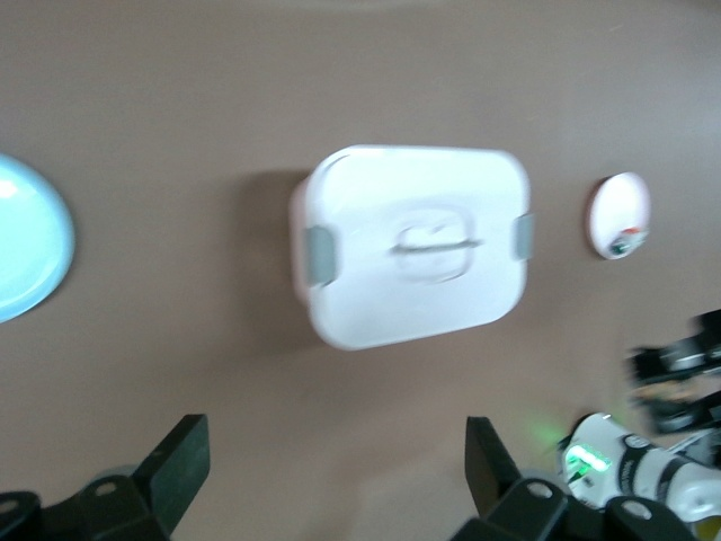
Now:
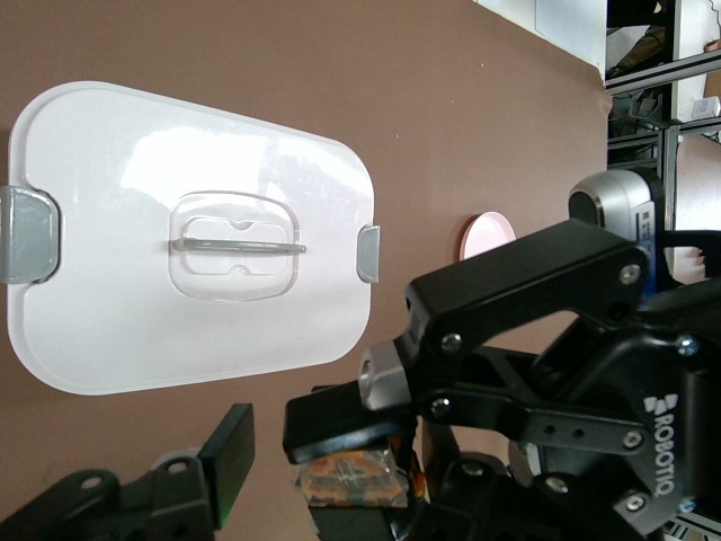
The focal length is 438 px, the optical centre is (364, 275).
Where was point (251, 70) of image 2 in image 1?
[416, 88]
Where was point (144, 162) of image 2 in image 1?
[378, 197]
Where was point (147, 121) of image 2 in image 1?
[378, 168]
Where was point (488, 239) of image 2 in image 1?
[617, 199]
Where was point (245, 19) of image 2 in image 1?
[409, 46]
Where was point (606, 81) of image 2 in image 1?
out of view
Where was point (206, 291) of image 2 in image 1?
[415, 277]
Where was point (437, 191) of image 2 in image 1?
[569, 161]
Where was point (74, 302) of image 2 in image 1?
[347, 292]
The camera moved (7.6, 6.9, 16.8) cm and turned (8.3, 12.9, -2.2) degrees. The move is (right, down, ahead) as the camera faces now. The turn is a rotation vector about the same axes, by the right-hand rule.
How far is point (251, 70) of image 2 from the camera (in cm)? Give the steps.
Match in image 1: (416, 88)
Lens distortion: small
With the camera's turn undone = (416, 88) rotated by (-8.3, -12.9, 2.2) degrees = (322, 160)
Parallax in y = 160 - 70 = 90 px
Pixels from centre = 160 - 275 = -115 px
Depth = (focal length * move down - pixels from centre * move ahead) / parallax = (438 * 6.9 - (-115) * 16.8) / 90 = (3022.2 - (-1932)) / 90 = 4954.2 / 90 = 55.0 cm
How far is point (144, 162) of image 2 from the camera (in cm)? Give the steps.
Match in image 1: (378, 197)
Lens distortion: small
With the camera's turn undone = (378, 197) rotated by (-8.3, -12.9, 2.2) degrees = (281, 259)
Parallax in x = 281 - 144 = 137 px
Pixels from centre = 281 - 364 = -83 px
Depth = (focal length * move right - pixels from centre * move ahead) / parallax = (438 * 7.6 - (-83) * 16.8) / 137 = (3328.8 - (-1394.4)) / 137 = 4723.2 / 137 = 34.5 cm
